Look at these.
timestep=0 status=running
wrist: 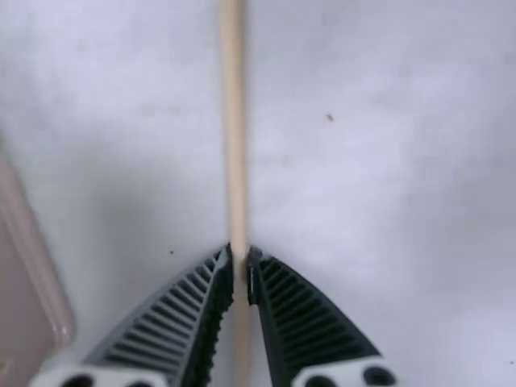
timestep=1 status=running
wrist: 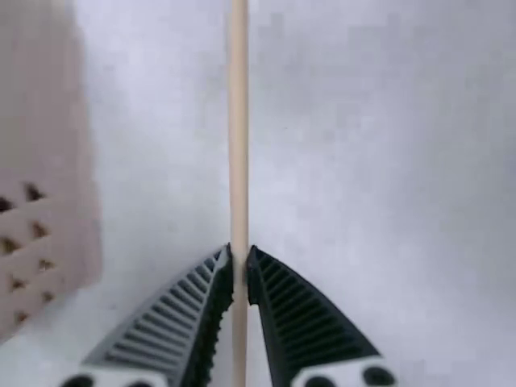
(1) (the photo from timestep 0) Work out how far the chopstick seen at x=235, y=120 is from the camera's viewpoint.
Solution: 109 mm
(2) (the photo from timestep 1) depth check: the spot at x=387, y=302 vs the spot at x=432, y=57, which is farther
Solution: the spot at x=387, y=302
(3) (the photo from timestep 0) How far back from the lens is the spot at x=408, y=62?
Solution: 100 mm
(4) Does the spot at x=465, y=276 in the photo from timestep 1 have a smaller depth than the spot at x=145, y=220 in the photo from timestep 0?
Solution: no
